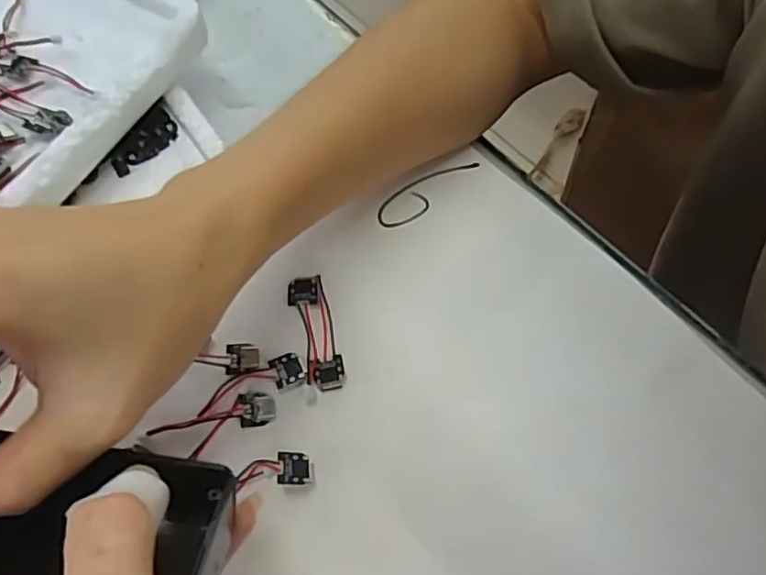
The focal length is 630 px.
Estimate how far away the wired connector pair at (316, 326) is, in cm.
25.3
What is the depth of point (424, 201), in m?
0.281
